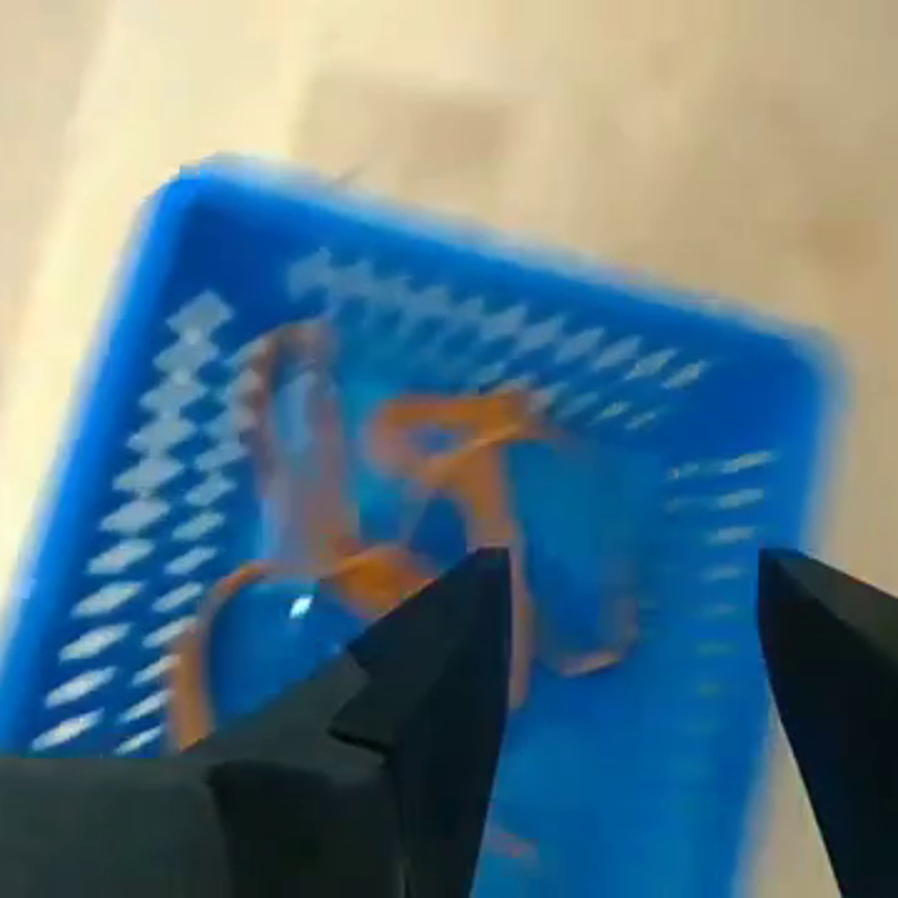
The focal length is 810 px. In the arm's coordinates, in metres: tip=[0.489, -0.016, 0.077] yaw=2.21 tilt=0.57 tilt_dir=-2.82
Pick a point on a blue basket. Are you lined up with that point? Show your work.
Blue basket: at (672, 377)
Going straight down, the gripper lands at: (547, 602)
Error right in the picture ≈ 0.018 m
Error up in the picture ≈ 0.043 m
Picture right, in the arm's axes = (cos(yaw), sin(yaw)) = (cos(2.21), sin(2.21)) = (-0.597, 0.803)
Picture up, in the arm's axes = (-sin(yaw), cos(yaw)) = (-0.803, -0.597)
Move = error right × picture right + error up × picture up = 0.018 × (-0.597, 0.803) + 0.043 × (-0.803, -0.597) = (-0.045, -0.011) m
New position = tip + move = (0.489, -0.016) + (-0.045, -0.011) = (0.444, -0.027) m
Length of the move = √((-0.045)² + (-0.011)²) = 0.046 m
Lined up (within 0.02 m)? 0.046 ≥ 0.02, so no
